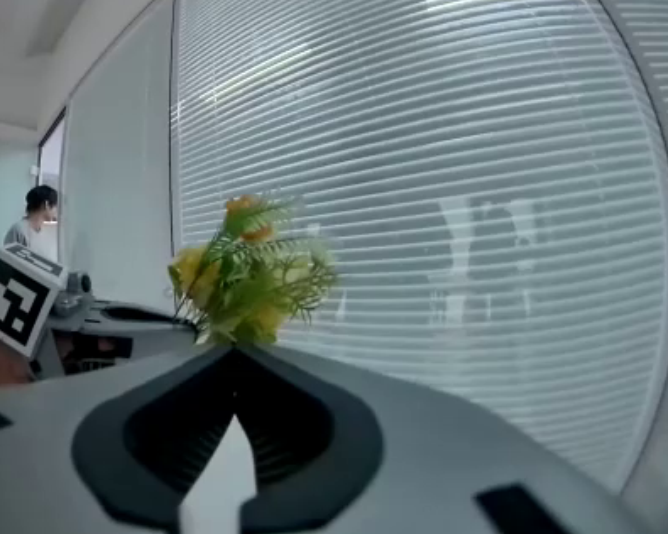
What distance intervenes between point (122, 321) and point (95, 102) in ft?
4.29

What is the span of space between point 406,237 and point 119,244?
86.7cm

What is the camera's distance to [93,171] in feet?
2.29

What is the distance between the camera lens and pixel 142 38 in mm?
556

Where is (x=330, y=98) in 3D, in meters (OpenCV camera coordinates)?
(0.011, -0.322, 0.439)

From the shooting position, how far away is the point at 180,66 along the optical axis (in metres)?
0.52

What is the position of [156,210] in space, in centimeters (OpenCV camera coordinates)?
(-49.7, -15.0, 59.4)

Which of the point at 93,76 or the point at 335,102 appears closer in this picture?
the point at 335,102

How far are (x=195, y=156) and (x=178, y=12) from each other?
2.016 ft

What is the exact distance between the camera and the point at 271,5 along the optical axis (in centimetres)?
43.1

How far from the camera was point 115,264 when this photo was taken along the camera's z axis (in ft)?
2.23

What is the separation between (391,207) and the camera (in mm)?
439

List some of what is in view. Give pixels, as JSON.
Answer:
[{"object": "flowers", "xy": [251, 267]}]

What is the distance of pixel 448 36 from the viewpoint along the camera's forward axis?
1.169 feet

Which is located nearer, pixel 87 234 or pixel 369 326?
pixel 369 326

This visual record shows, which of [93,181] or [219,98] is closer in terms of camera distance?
[219,98]

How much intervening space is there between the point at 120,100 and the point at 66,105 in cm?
84.7

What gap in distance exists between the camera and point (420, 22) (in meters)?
0.36
